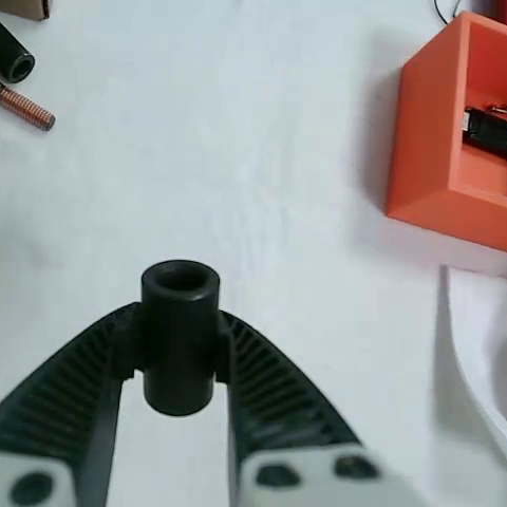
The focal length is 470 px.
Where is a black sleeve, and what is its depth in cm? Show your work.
Position in the image: (181, 336)
Edges: (183, 260), (183, 415)
Span in the image = 415 − 260 = 155 px
Actual span ≈ 4.4 cm
Depth = focal length × actual span ÷ span in the image = 470 × 4.4 ÷ 155 = 13.3 cm
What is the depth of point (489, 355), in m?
0.26
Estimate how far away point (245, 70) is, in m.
0.27
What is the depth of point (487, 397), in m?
0.25
